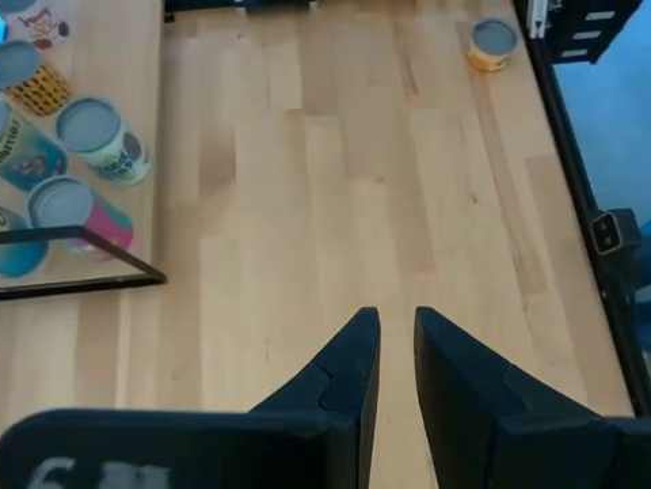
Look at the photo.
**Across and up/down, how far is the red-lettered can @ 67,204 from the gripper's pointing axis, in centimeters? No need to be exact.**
Left 28cm / down 5cm

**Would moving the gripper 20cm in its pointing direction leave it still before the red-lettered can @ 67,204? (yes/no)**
Yes

